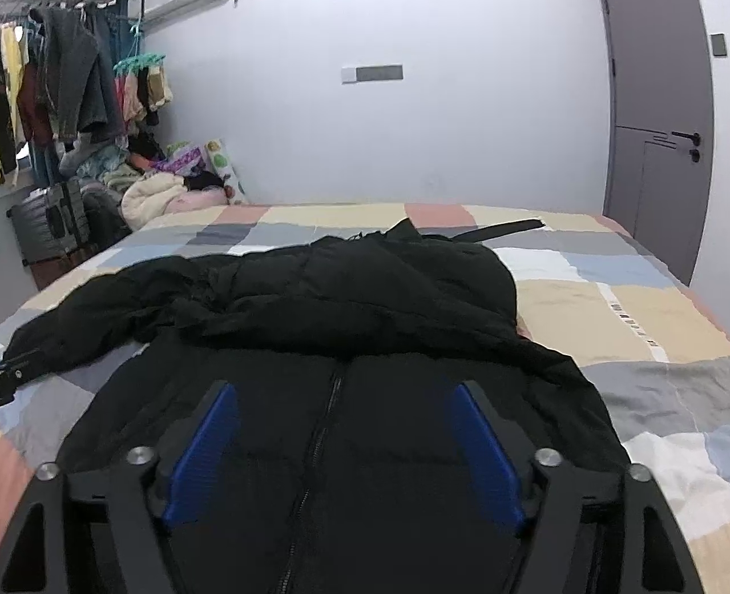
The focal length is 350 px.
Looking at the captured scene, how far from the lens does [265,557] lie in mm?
182

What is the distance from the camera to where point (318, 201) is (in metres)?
2.089

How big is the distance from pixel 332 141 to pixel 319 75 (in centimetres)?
41.1

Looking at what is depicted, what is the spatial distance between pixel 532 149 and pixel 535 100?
0.938 feet

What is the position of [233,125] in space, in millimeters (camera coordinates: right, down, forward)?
(-816, -1087, 1926)

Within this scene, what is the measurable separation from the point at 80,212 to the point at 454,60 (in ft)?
7.498

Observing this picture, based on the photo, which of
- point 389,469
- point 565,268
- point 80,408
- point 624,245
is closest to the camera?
point 389,469

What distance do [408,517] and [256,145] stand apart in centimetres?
219.3

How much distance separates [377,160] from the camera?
1.915 meters

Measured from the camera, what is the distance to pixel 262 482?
0.238 meters

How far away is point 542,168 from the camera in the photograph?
5.707ft

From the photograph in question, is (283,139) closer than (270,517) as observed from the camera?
No

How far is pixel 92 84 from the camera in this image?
109.3cm

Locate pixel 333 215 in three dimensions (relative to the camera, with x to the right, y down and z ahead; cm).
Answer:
(-9.4, -24.3, 103.4)

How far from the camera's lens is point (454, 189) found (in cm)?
191.1

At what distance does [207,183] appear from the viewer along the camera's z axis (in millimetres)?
1968

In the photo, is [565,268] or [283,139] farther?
[283,139]

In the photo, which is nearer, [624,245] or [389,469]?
[389,469]

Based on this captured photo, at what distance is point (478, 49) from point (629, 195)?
1.119 m

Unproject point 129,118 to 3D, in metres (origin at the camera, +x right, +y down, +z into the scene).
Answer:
(-1.323, -1.023, 1.484)

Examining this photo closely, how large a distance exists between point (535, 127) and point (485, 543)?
79.76 inches

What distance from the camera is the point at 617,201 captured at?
1559 millimetres

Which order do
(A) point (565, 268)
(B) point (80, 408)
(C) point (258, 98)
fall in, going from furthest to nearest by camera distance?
(C) point (258, 98) > (A) point (565, 268) > (B) point (80, 408)
